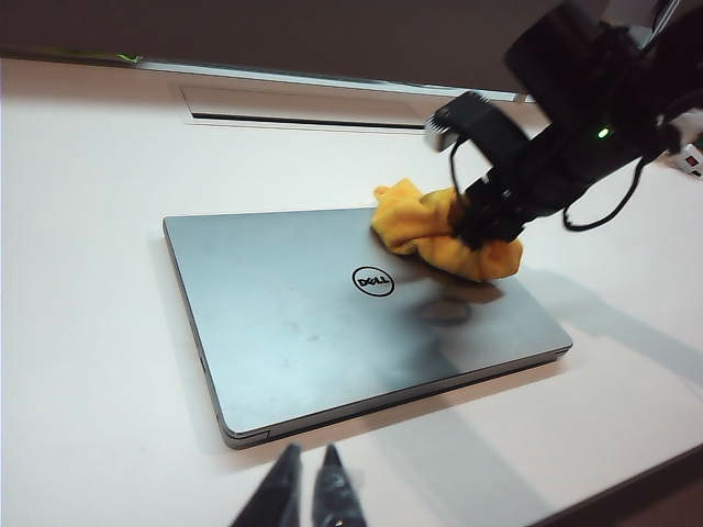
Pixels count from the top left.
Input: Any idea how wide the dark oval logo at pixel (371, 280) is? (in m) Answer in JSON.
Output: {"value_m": 0.039}
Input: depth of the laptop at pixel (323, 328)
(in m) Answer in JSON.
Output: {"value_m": 0.393}
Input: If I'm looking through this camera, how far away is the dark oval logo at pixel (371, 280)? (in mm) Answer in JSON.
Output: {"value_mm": 454}
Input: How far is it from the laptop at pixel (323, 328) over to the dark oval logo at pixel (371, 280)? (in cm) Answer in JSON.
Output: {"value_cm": 8.1}
